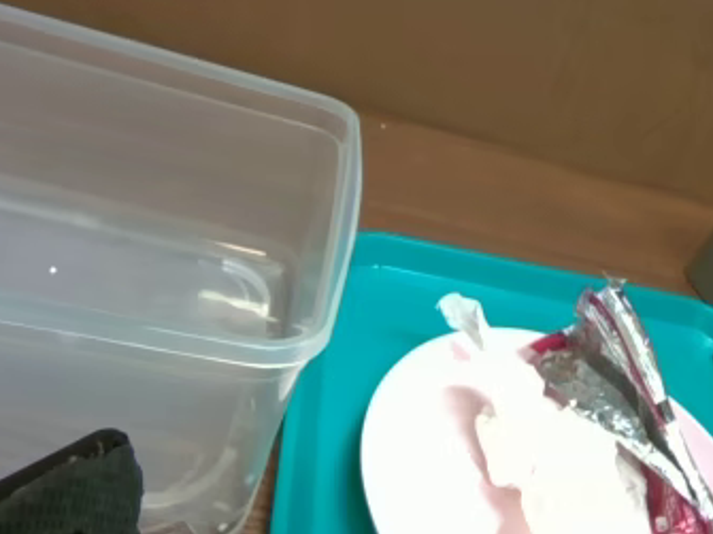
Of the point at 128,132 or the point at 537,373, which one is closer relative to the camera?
the point at 537,373

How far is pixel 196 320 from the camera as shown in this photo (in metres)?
0.345

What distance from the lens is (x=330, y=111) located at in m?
0.326

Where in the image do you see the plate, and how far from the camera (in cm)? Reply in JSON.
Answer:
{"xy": [452, 477], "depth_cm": 29.4}

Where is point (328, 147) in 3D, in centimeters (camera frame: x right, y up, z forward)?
(-1.2, 5.7, 33.2)

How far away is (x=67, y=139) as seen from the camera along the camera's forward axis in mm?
352

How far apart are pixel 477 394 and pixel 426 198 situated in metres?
0.206

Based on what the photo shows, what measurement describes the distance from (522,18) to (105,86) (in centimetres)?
35.1

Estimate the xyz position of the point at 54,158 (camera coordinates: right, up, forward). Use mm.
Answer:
(-144, 53, 359)

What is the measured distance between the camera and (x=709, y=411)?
377mm

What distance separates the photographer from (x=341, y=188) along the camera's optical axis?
27.7 centimetres

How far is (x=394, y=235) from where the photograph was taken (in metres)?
0.415

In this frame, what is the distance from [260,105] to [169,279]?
0.098m

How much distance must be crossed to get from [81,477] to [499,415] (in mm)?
235

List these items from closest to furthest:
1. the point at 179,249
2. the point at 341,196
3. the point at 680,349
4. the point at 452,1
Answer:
the point at 341,196
the point at 179,249
the point at 680,349
the point at 452,1

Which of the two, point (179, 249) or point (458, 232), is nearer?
point (179, 249)

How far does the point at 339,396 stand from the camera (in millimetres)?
326

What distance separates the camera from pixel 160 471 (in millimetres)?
242
